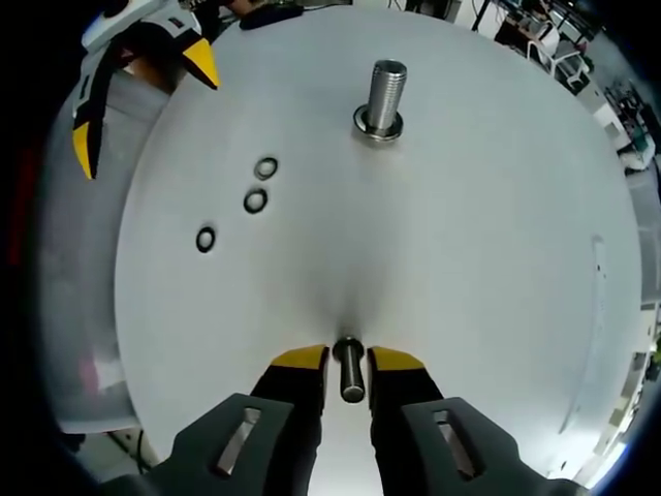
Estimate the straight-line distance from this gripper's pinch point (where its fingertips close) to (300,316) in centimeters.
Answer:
3.6

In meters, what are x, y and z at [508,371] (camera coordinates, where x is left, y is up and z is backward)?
(-0.141, -0.098, -0.119)

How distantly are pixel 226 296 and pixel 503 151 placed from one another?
0.874ft

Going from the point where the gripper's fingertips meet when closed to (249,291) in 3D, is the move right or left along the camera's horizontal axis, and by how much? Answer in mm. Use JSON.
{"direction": "left", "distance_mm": 62}

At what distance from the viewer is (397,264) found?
0.14m

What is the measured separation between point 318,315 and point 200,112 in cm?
23.2

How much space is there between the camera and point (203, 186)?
0.484 ft

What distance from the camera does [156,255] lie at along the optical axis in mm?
140

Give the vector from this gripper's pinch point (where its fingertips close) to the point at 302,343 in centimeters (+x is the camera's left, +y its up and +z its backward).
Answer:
(2.6, 0.5, -0.3)

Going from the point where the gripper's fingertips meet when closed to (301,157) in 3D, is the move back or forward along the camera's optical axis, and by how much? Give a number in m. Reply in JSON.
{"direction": "forward", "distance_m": 0.022}

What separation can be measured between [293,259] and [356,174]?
0.07 metres

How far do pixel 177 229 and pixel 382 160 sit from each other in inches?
6.67

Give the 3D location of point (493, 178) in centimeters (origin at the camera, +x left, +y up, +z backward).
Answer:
(-13.1, 6.3, -14.4)

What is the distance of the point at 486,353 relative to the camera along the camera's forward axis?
0.12 meters

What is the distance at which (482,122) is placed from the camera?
154 mm

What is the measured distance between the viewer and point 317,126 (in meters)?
0.15

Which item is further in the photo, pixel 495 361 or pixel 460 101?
pixel 460 101

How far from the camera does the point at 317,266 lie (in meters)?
0.14

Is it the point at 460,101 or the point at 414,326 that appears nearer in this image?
the point at 414,326

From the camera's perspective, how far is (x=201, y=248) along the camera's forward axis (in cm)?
13.9

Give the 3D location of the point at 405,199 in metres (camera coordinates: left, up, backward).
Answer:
(-0.046, 0.036, -0.141)

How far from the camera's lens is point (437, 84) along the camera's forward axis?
0.530ft

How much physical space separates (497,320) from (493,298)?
19mm

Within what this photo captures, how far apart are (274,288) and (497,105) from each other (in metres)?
0.30
